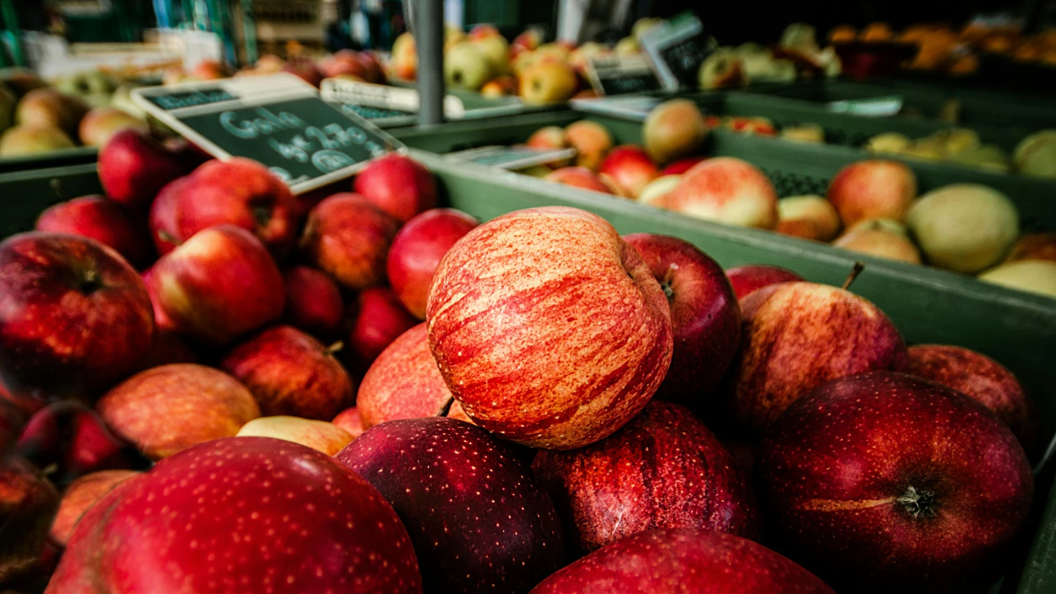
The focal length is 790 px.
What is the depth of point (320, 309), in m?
0.350
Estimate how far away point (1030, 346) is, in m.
0.268
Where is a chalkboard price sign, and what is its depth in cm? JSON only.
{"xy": [269, 125], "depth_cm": 41.2}
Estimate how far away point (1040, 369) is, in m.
0.268
